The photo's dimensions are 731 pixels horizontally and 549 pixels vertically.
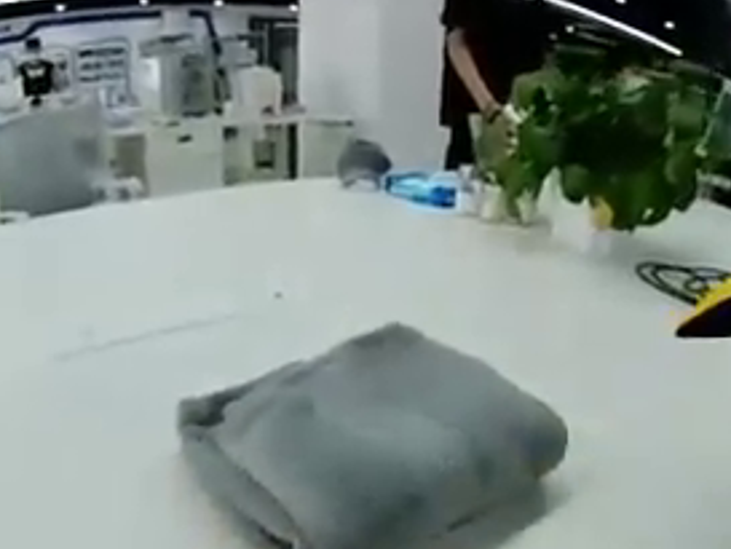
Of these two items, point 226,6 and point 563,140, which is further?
point 226,6

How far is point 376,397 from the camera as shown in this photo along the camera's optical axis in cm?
33.1

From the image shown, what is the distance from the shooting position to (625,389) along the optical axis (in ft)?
1.490

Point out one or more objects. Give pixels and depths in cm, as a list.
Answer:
- grey towel (376, 478): 26.1 cm
- potted plant (609, 132): 78.2 cm

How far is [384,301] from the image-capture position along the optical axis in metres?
0.603

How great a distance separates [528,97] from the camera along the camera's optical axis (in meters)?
0.894

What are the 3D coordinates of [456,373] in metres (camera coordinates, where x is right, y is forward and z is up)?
(0.057, 0.349, -0.061)

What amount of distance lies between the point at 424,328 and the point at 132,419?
28.5 cm

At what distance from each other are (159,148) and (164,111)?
95.8 centimetres

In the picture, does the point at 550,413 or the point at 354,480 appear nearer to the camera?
the point at 354,480

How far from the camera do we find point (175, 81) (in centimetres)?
354.4

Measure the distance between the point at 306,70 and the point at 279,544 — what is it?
4.377 m

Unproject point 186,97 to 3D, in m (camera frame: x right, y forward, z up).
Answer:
(-1.173, 3.581, 1.221)

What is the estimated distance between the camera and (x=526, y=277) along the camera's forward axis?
71.8 cm

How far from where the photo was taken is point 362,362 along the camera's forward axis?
369 millimetres

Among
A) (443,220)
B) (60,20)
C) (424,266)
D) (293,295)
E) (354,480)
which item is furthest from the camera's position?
(60,20)

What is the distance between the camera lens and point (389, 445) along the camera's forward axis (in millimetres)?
286

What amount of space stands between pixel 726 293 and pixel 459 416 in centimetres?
17.5
